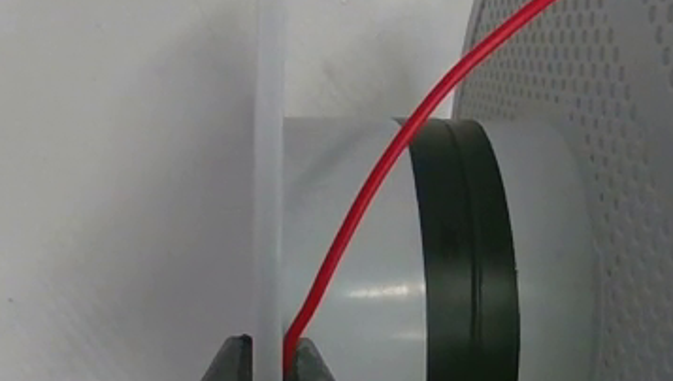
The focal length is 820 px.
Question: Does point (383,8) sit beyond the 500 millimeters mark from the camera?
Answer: No.

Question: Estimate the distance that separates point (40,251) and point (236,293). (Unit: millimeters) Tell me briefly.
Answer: ~74 millimeters

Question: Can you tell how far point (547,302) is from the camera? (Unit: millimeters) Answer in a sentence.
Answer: I'd estimate 158 millimeters.

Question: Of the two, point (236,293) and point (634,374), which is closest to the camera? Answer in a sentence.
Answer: Point (634,374) sits closer.

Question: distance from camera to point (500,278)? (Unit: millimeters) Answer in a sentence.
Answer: It's roughly 158 millimeters from the lens.

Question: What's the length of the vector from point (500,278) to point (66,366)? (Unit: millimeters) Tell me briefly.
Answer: Somewhere around 194 millimeters.

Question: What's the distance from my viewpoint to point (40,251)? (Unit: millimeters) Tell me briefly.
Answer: Maybe 292 millimeters.

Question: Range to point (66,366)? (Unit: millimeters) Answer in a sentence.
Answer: I'd say 291 millimeters.

